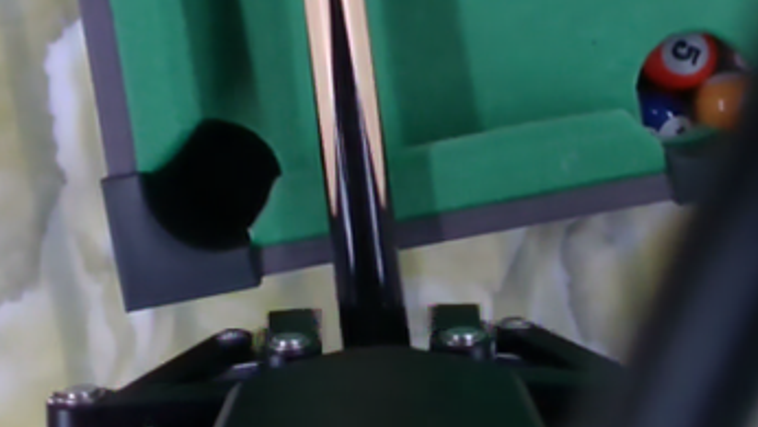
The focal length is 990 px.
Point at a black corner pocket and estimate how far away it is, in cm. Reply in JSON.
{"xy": [211, 187], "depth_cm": 29.1}
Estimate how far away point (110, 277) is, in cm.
35.3
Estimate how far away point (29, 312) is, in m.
0.354
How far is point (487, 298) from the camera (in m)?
0.351
